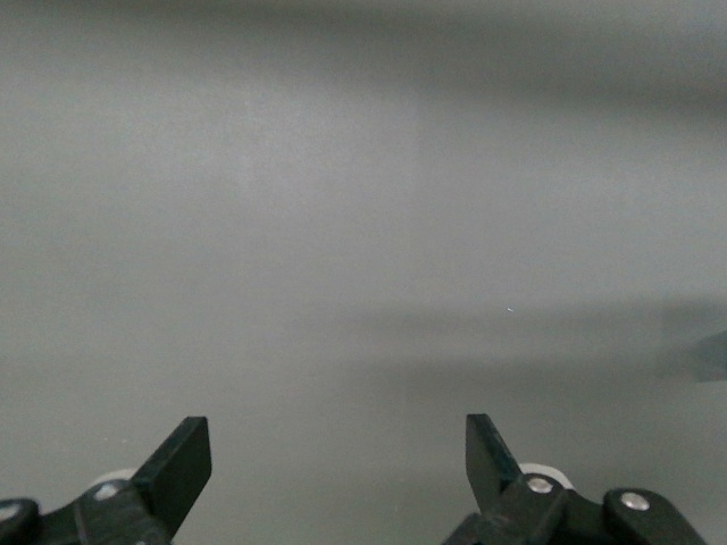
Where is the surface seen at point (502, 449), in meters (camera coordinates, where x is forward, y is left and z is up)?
(0.125, -0.039, -0.049)

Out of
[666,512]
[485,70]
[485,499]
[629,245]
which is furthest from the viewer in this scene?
[629,245]

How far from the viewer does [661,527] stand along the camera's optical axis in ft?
0.292

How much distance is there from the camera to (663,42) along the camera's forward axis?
550mm

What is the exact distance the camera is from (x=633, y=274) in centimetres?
59.4

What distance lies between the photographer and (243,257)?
57.0 cm

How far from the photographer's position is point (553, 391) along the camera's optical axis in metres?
0.614

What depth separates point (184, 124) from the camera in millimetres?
543

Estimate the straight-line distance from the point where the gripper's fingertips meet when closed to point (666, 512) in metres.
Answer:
0.103

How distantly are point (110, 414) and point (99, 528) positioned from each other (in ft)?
1.964

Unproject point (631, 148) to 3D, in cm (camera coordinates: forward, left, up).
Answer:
(56.8, -34.4, 16.8)

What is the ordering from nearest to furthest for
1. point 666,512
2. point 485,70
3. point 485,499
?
point 666,512
point 485,499
point 485,70

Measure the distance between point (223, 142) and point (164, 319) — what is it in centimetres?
24.3

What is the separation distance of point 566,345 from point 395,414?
254 mm

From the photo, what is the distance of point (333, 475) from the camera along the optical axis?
0.620 meters

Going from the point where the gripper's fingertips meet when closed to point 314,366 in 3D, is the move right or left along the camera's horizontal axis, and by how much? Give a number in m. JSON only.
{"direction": "left", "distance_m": 0.061}

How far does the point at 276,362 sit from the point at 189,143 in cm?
30.3

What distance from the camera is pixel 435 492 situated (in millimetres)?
630

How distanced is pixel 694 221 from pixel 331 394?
0.543 metres

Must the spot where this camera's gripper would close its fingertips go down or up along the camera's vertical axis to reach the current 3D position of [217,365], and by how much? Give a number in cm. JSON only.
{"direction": "down", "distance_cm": 5.5}

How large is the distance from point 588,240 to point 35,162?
2.346 ft

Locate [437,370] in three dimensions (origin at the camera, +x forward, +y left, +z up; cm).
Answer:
(60.3, -9.7, -12.8)

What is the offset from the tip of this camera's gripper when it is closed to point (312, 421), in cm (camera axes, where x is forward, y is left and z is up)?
(44.2, 6.4, -13.7)

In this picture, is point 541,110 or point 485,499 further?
point 541,110

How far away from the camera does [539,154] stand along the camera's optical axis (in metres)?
0.565

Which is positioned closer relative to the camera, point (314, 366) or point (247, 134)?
point (247, 134)

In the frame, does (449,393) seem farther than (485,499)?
Yes
